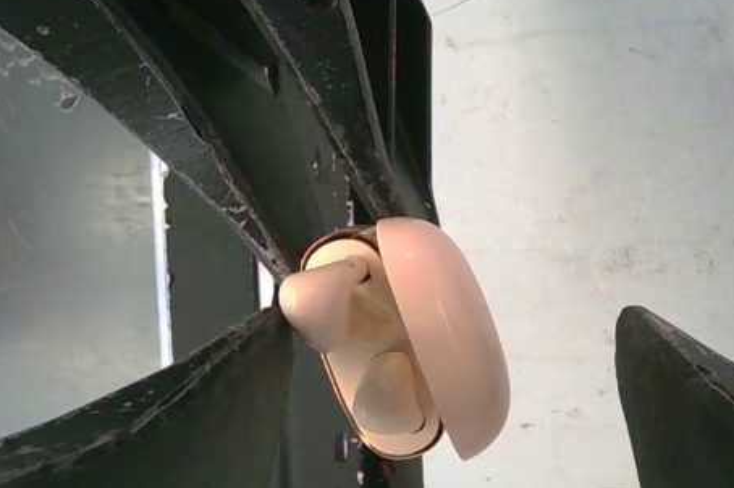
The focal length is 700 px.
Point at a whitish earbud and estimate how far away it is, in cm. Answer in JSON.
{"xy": [388, 412], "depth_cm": 14.9}
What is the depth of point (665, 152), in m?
0.323
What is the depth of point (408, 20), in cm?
18.1
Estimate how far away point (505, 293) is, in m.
0.350
